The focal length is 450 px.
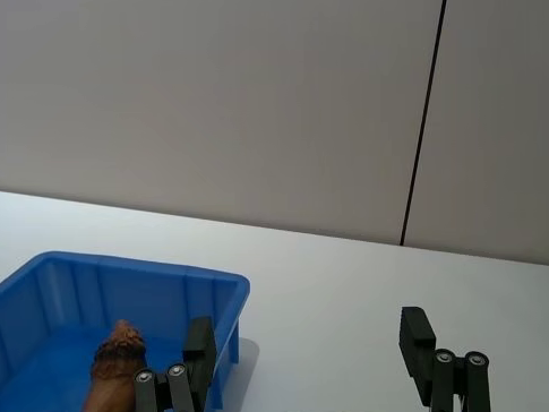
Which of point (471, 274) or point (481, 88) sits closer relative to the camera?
point (481, 88)

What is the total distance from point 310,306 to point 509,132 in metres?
0.289

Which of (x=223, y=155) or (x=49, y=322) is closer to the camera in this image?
(x=49, y=322)

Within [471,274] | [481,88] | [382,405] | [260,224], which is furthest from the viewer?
[260,224]

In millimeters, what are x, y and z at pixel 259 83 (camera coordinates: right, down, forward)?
(-17, -141, 516)

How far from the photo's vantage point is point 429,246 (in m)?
0.554

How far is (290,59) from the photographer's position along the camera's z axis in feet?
1.634

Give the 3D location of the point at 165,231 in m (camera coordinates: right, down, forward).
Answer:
(-0.135, 0.032, 0.564)

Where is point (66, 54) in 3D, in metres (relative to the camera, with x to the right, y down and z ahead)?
(-0.250, -0.182, 0.547)

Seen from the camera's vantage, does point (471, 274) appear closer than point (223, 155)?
Yes

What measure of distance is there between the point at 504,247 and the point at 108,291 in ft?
1.478

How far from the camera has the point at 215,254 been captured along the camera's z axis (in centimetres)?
52.3

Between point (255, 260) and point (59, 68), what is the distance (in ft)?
1.105

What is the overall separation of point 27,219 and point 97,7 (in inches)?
10.71

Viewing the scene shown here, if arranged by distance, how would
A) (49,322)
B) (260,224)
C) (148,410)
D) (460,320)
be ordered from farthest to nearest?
(260,224), (460,320), (49,322), (148,410)

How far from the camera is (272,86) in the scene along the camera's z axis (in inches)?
20.26

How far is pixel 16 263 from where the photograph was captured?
0.487 m

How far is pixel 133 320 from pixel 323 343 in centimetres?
16.6

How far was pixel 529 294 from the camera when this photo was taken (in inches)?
18.47

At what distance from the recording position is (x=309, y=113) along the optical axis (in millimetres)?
518

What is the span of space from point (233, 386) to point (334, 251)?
0.230 metres

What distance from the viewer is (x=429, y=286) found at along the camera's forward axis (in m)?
0.479

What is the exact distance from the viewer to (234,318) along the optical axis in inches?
12.38
